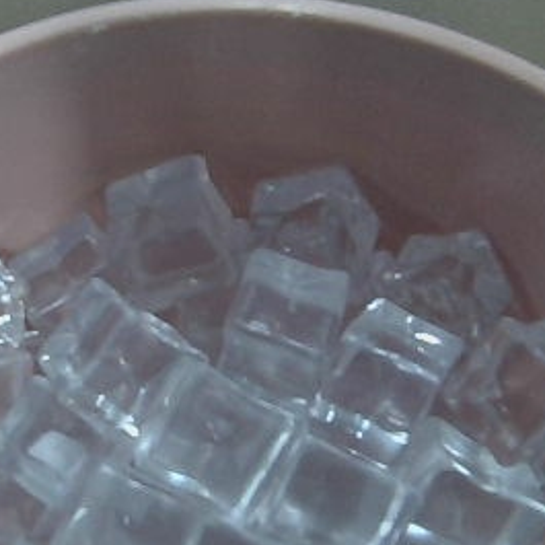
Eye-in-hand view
Prompt: How broad is the ice seen at (391, 365) in inches?
Response: 0.8 inches

Prompt: Can u tell how long the ice seen at (391, 365) is
A. 1.2 inches
B. 2.1 inches
Response: A.

